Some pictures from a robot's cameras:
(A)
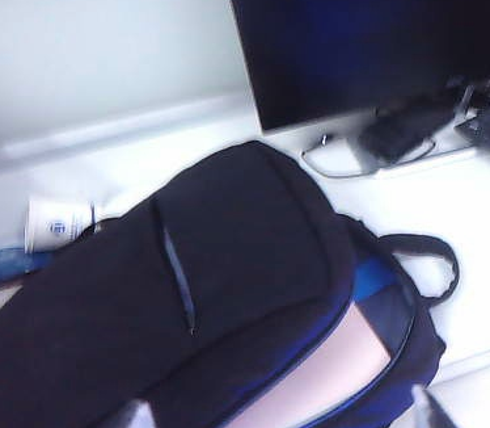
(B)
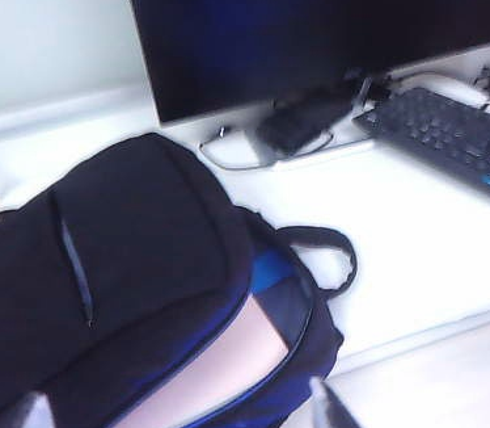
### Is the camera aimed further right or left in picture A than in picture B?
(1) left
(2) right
1

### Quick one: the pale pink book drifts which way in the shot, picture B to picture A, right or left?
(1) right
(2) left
1

